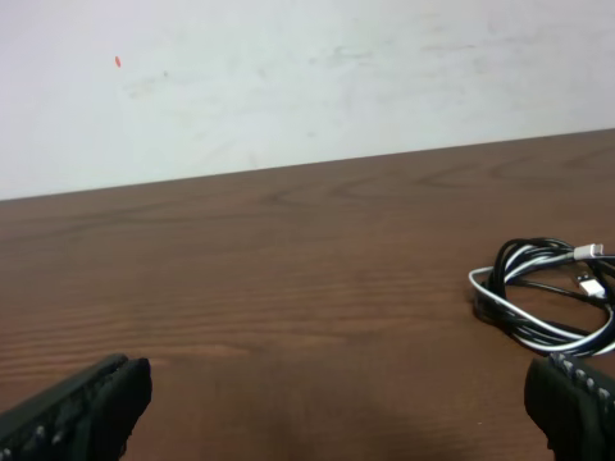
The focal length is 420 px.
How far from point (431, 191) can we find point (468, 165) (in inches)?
3.61

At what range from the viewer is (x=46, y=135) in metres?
0.585

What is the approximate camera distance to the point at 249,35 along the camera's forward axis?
0.526 m

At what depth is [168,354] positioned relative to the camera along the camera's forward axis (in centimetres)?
33.1

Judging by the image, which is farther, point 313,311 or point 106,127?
point 106,127

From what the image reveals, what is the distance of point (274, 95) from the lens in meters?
0.563

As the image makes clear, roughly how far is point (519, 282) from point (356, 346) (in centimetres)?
15.2

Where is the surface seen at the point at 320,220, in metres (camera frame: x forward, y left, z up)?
(0.470, -0.016, 0.011)

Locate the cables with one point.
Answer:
[564,297]

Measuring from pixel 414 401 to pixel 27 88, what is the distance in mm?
591

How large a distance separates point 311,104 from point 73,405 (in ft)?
1.758

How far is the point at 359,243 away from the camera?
0.423m

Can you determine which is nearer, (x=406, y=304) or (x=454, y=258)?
(x=406, y=304)

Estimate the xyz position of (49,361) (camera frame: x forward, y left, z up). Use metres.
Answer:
(0.343, 0.203, -0.104)

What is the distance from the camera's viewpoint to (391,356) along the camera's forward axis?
0.298 m

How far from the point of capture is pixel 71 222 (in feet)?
1.803

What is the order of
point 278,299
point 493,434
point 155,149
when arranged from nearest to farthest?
point 493,434 < point 278,299 < point 155,149

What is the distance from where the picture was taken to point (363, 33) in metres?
0.526
